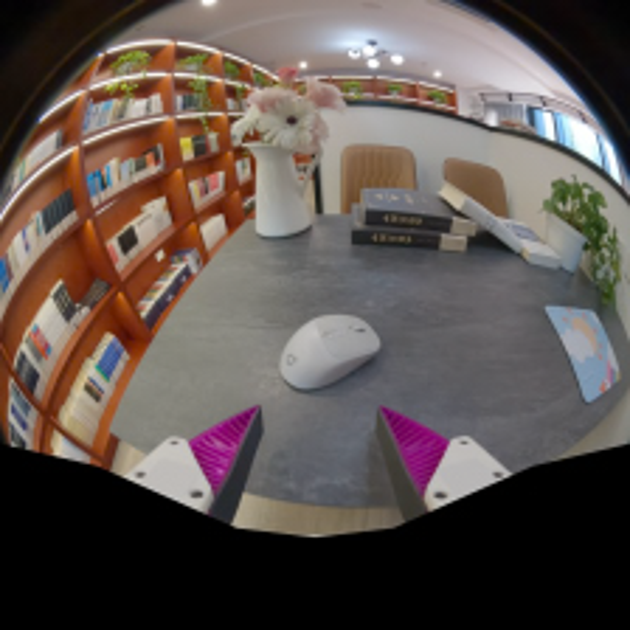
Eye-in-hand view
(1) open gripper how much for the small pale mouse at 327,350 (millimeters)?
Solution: 61 millimeters, roughly.
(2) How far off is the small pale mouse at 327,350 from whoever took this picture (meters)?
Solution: Looks like 0.227 meters.
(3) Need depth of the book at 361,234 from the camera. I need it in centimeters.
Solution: 43.5 centimeters from the camera.
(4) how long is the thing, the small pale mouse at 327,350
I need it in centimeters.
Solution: I'd guess 9.7 centimeters.
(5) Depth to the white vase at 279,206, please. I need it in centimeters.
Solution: The white vase at 279,206 sits about 46.4 centimeters away.
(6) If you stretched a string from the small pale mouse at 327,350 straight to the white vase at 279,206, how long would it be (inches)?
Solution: 14.0 inches
